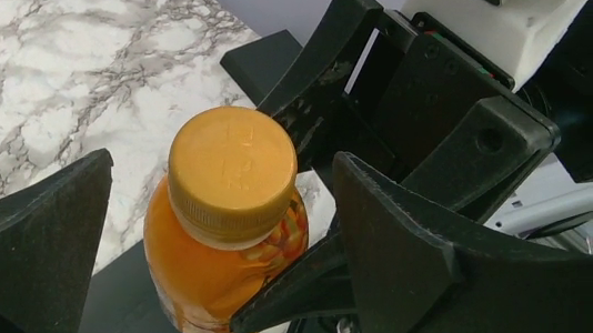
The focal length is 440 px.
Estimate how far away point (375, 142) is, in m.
0.196
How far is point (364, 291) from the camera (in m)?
0.110
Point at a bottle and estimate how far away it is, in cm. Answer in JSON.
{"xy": [227, 217], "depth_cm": 12.2}
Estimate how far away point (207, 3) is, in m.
0.735
